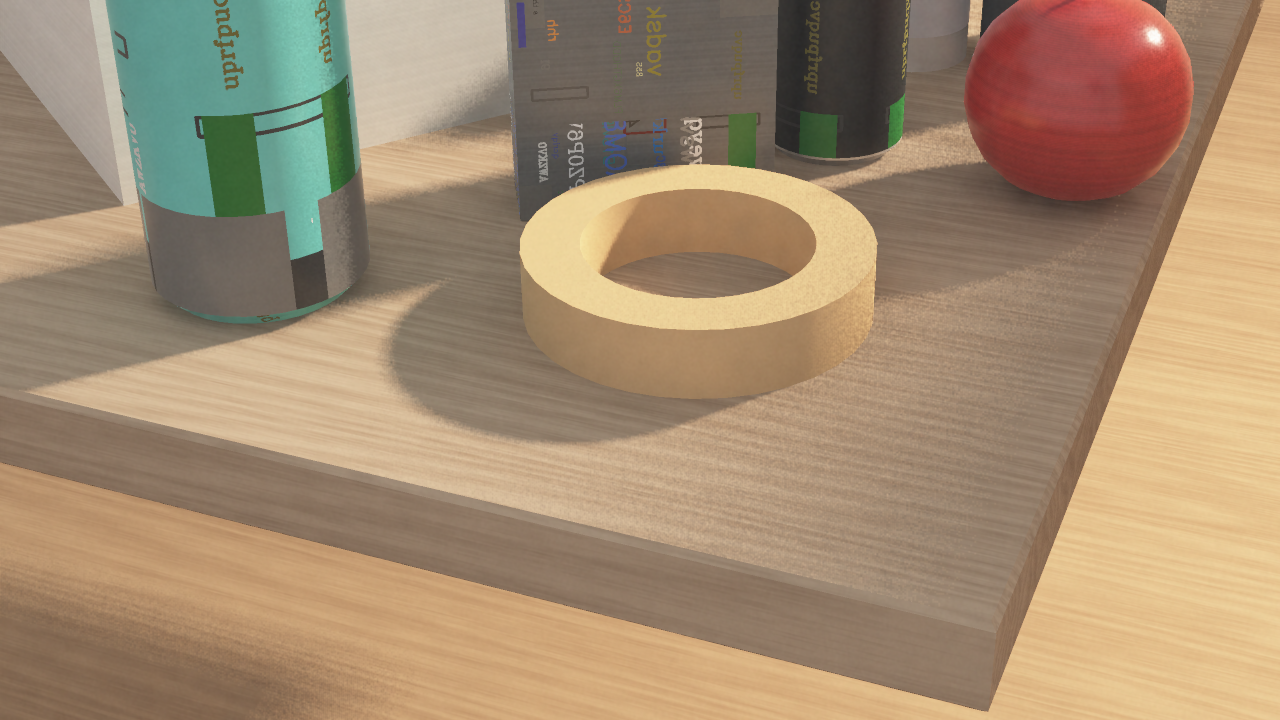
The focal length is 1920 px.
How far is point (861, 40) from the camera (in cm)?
68.9
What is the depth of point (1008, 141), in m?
0.662
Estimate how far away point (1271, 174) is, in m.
2.241
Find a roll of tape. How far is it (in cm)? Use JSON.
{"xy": [698, 331], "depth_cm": 56.8}
